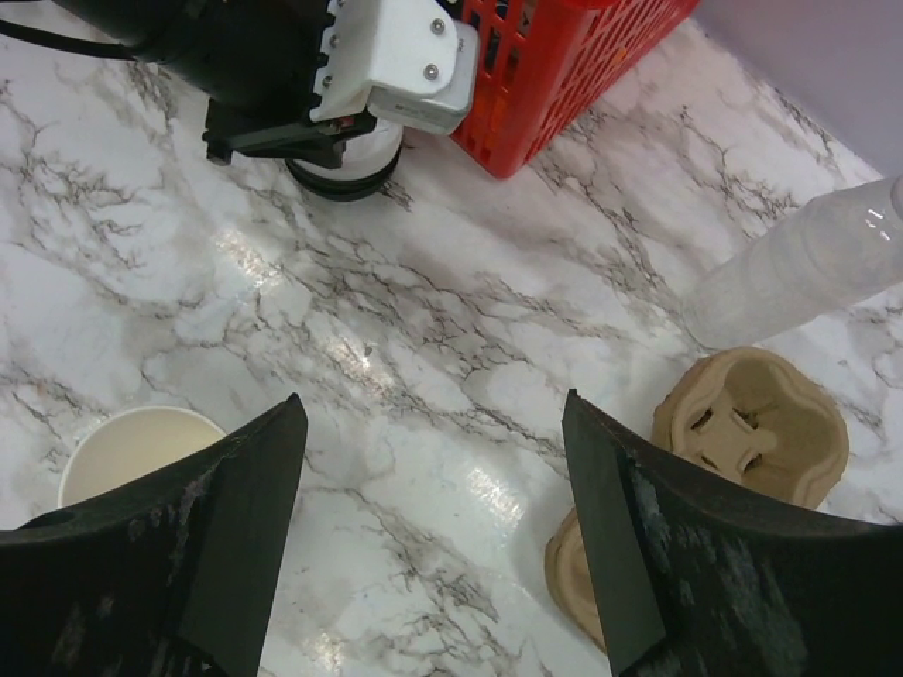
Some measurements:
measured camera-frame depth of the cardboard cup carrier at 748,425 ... 0.389 metres.
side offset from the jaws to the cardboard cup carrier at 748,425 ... Right by 0.214 metres.
